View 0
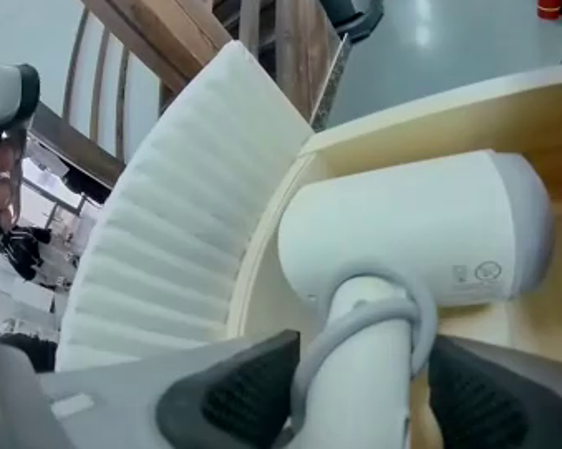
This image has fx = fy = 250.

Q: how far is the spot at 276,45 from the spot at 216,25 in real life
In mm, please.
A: roughly 539 mm
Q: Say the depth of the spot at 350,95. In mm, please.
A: About 1270 mm.
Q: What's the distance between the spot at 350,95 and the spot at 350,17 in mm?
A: They're about 708 mm apart.
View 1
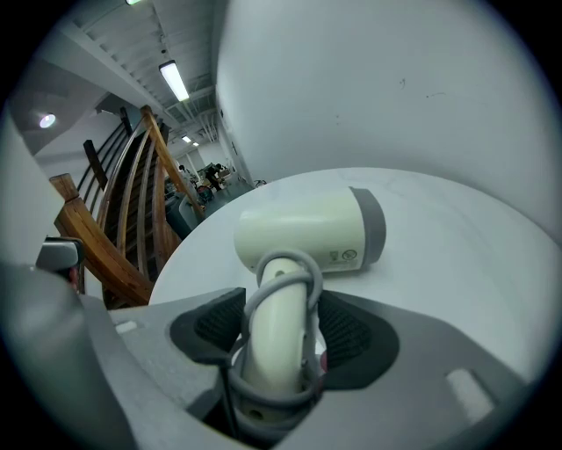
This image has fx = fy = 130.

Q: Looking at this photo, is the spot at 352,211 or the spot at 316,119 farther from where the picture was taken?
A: The spot at 316,119, it's more distant.
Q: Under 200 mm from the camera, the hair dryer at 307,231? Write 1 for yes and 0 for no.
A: 1
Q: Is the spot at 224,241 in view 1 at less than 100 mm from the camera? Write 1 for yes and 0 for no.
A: 0
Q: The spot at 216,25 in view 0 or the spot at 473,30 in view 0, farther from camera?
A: The spot at 473,30 in view 0.
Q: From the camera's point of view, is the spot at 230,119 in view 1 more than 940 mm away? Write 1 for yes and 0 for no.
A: 1
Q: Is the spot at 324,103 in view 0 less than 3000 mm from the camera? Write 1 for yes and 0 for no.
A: 1
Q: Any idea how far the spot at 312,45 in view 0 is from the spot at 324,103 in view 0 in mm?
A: Somewhere around 330 mm.
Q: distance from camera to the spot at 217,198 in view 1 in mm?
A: 3656 mm.
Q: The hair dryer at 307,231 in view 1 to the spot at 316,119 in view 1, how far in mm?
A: My estimate is 628 mm.
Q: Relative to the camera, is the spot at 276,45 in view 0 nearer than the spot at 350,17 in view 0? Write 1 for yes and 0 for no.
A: 1
